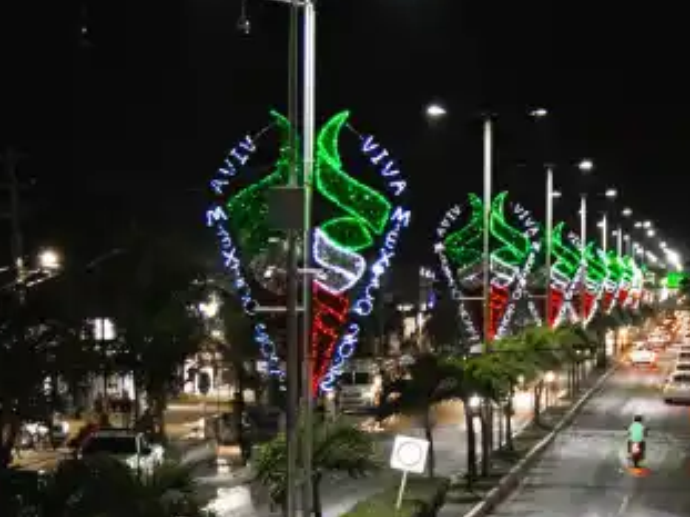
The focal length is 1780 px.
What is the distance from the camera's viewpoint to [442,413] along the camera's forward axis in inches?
2907

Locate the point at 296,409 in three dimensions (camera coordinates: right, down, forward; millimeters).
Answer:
(-621, 1927, 22787)

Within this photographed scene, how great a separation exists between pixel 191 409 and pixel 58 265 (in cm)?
2159

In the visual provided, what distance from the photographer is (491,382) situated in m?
44.4

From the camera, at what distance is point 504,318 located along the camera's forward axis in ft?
194

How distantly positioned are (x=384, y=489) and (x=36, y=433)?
550 inches

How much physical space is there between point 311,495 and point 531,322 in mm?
49446

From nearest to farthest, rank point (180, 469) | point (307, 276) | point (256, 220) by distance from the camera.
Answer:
1. point (180, 469)
2. point (307, 276)
3. point (256, 220)

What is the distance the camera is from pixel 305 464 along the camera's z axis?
23.8 meters

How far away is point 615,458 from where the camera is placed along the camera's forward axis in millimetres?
54599

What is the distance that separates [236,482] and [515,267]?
712 inches

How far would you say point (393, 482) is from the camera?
4519 centimetres

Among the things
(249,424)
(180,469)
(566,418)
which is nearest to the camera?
(180,469)

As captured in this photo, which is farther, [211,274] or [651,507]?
[211,274]

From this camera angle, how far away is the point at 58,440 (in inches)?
2098

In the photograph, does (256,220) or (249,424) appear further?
(249,424)

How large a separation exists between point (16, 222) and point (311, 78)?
22.1m

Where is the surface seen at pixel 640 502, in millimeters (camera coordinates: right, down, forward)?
(7106, 5883, 42556)

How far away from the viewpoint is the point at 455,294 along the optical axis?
5929cm

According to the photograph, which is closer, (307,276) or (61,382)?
(307,276)

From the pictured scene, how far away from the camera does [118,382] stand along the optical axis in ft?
230

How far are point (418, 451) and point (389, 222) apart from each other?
519 cm

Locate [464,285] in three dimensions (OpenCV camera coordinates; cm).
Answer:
(381, 85, 5644)
